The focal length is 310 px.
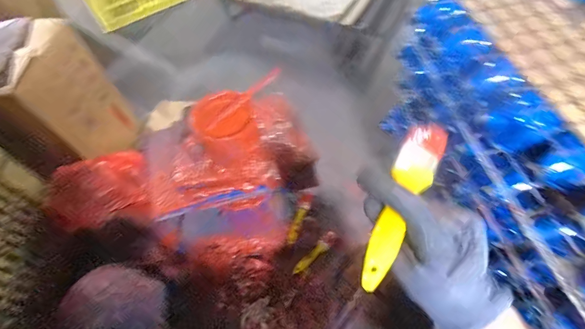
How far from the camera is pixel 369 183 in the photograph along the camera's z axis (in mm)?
268

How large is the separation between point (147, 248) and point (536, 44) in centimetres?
97.2

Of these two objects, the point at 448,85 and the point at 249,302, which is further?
the point at 249,302

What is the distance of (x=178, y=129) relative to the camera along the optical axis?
77.7 cm

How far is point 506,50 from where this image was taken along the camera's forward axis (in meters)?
0.490

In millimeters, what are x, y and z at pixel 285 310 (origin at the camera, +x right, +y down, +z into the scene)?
(-18, 378, 813)

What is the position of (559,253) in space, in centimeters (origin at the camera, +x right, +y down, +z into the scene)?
(36.1, 12.0, 42.5)

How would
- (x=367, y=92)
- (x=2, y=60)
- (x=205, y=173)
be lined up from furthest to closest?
(x=367, y=92)
(x=2, y=60)
(x=205, y=173)

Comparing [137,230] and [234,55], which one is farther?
[234,55]

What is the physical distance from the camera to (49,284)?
0.759 meters

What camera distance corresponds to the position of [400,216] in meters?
0.251

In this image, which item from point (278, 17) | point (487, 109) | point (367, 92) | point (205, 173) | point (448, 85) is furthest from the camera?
point (278, 17)

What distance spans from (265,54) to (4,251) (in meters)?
1.437

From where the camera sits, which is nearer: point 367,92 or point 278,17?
point 367,92

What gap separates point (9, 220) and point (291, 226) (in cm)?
65.3

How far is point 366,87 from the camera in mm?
1414

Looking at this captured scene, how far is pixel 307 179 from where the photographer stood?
2.462 ft

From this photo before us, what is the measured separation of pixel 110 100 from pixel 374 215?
3.725 ft

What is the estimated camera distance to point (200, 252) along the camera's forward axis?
90.1cm

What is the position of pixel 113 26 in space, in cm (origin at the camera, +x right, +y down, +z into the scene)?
(-131.1, -100.8, 229.7)

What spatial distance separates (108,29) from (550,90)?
104.86 inches

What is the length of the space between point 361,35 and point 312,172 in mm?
967

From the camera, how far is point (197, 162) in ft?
2.314
